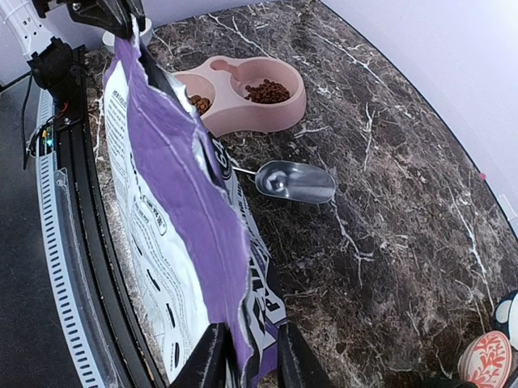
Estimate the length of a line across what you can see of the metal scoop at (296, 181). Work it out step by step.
Physical size ≈ 12.3 cm
Endpoints: (251, 175), (335, 187)
Size in pixels = sqrt((335 - 251)^2 + (187 - 175)^2) = 85 px
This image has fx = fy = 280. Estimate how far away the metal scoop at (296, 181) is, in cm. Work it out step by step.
Distance from the camera = focal length * physical size / size in pixels = 280 * 12.3 / 85 = 40.5 cm
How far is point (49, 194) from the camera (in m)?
0.405
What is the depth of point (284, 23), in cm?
63.1
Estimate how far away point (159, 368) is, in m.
0.311
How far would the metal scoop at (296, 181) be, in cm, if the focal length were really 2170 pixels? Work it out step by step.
Distance from the camera = focal length * physical size / size in pixels = 2170 * 12.3 / 85 = 314.0 cm
